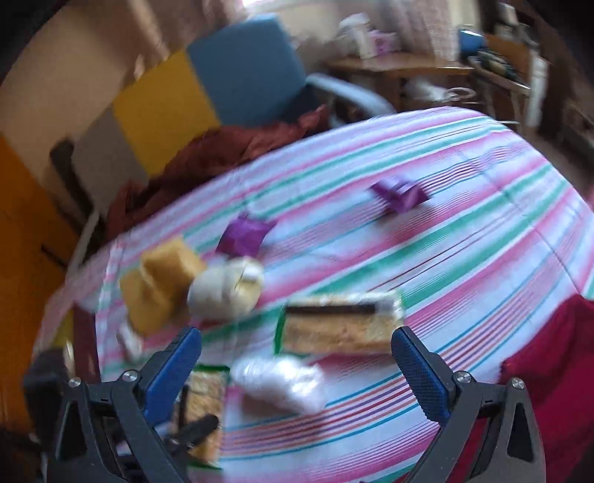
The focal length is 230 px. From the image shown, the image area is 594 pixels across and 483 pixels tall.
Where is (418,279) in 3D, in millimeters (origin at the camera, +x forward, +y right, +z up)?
(187, 113, -17)

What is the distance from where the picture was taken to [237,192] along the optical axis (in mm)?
343

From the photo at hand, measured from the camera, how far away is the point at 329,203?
27.1 centimetres

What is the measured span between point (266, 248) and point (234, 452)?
220 mm

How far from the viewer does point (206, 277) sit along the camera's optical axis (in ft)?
0.700

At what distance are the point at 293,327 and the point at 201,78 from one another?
0.895m

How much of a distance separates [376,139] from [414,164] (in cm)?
8.9

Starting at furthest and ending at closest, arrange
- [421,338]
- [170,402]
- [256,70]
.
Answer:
[256,70], [421,338], [170,402]

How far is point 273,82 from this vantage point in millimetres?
652

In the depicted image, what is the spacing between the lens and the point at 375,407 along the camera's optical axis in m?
0.140

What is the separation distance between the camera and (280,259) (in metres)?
0.248

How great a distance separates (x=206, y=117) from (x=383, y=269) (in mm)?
840

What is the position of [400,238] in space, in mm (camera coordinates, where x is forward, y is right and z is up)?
(216, 107, 22)

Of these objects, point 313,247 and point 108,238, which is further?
point 108,238

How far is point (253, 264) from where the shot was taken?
0.702 ft

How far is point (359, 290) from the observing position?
0.201 meters

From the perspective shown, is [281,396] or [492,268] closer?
[281,396]
